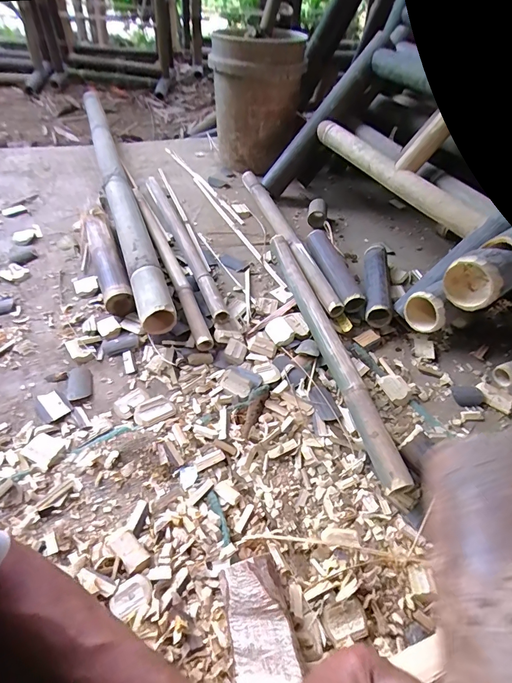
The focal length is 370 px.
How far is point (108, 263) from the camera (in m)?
0.815
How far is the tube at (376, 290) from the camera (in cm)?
87.7
